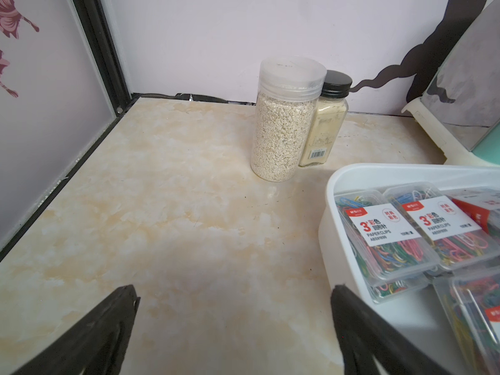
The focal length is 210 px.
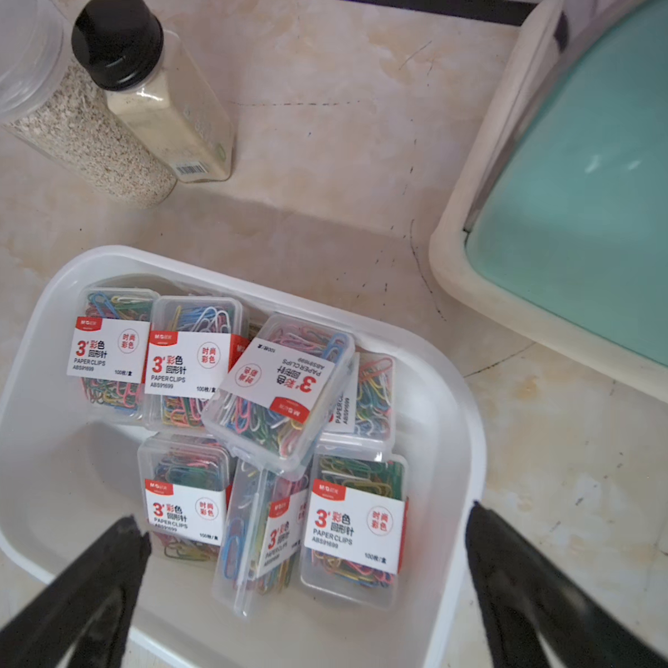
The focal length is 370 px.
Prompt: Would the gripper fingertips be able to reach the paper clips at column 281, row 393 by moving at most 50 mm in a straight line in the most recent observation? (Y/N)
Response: N

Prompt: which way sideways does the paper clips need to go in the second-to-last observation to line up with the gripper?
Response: left

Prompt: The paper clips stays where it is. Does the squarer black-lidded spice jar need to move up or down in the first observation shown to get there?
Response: down

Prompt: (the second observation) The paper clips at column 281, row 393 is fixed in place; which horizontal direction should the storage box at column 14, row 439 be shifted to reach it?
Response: right

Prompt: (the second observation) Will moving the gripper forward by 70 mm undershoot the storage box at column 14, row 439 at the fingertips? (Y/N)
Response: Y

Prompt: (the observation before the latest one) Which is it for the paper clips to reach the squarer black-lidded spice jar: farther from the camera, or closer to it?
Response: farther

